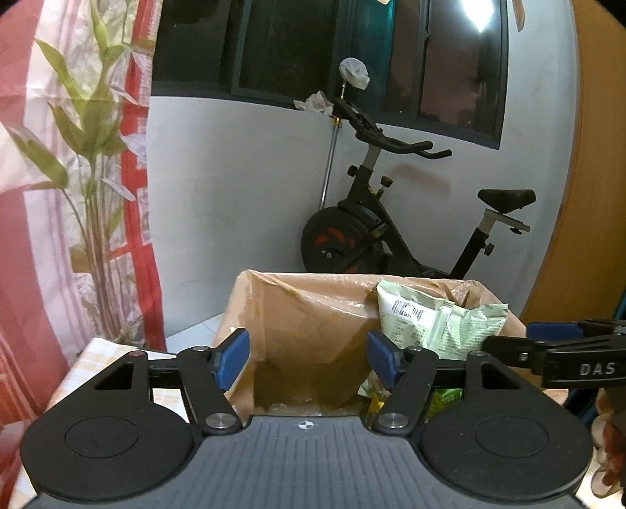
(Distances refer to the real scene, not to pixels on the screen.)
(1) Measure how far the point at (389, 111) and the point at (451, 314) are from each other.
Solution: 154.8cm
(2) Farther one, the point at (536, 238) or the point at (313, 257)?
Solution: the point at (313, 257)
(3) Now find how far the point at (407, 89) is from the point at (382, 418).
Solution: 173.0cm
